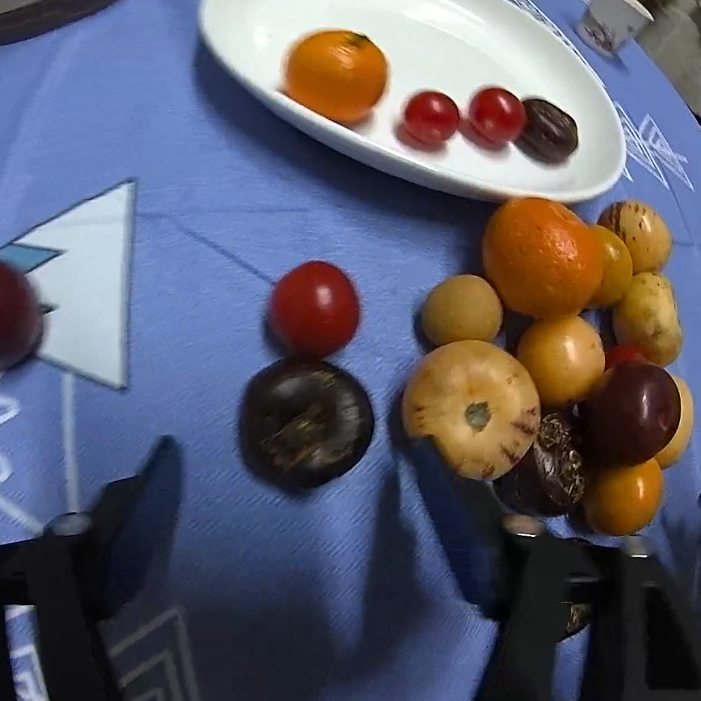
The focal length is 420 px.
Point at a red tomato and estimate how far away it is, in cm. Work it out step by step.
Pixel: (315, 308)
Edge pixels: (303, 355), (326, 262)
Span in pixels = sqrt((326 - 303)^2 + (355 - 262)^2) = 96 px
Actual span: about 3.0 cm
Distance from the camera = focal length * actual span / span in pixels = 420 * 3.0 / 96 = 13.1 cm
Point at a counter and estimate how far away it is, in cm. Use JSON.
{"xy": [162, 157], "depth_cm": 17.0}
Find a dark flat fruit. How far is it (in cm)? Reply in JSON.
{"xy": [306, 424], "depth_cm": 12.1}
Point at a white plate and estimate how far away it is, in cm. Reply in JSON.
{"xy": [536, 181], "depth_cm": 18.0}
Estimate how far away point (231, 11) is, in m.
0.181
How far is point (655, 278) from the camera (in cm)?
14.1
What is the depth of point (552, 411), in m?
0.138
